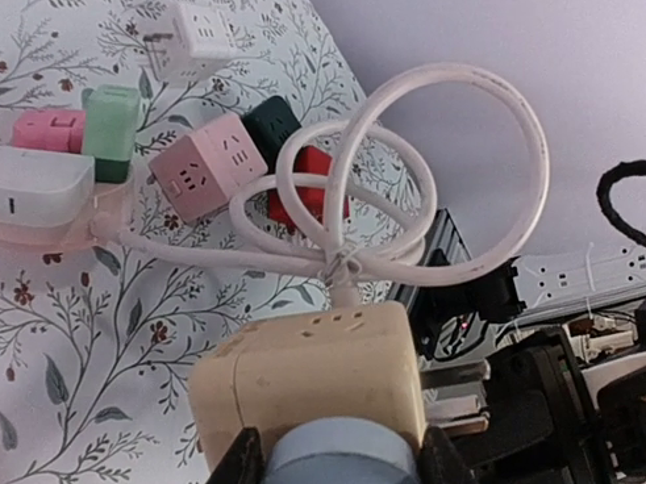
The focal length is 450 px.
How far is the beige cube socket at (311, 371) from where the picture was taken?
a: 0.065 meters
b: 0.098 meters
b
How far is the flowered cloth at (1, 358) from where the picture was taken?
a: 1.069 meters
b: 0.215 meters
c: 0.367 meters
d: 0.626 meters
b
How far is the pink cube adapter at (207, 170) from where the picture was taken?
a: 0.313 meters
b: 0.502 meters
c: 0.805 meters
a
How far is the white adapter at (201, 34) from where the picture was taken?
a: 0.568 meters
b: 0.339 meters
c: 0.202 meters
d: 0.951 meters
b
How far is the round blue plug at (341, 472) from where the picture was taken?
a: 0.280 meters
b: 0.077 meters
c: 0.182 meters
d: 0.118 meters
b
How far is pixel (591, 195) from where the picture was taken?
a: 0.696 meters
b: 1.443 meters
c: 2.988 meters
a
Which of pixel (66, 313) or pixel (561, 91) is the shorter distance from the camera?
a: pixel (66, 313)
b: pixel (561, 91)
a
